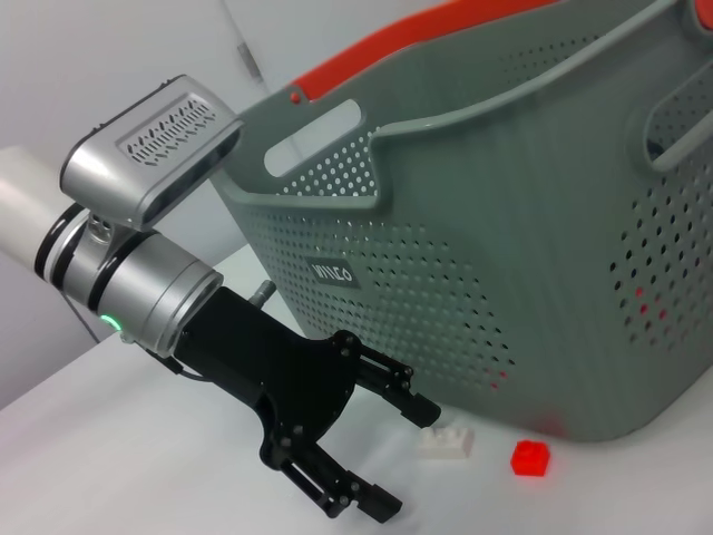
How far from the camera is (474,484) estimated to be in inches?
14.64

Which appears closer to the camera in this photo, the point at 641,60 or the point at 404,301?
the point at 641,60

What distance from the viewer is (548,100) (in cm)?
26.1

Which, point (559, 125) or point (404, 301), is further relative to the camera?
point (404, 301)

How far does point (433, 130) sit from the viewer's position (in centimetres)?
27.6

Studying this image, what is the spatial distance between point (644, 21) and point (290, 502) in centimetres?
32.8

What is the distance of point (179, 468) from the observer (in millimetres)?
511

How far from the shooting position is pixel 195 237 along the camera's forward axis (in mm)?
921

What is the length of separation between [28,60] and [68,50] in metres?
0.046

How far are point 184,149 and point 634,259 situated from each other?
21.6cm

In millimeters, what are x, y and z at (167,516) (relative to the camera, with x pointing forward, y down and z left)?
(466, 168, 134)

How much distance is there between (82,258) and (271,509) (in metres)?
0.195

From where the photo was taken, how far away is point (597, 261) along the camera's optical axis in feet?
0.982

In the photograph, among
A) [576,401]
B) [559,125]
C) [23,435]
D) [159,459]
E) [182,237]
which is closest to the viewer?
[559,125]

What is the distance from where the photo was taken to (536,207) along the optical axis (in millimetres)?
283

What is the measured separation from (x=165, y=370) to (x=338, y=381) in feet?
1.174

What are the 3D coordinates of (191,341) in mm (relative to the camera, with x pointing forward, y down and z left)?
(348, 36, 89)

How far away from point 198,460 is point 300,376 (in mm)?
195

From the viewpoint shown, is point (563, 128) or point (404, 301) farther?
point (404, 301)

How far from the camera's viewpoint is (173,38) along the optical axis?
853mm

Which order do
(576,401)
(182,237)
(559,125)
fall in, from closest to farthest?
(559,125) < (576,401) < (182,237)

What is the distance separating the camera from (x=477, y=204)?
0.965ft

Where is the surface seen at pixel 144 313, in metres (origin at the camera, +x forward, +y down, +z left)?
(0.346, 0.022, 0.112)
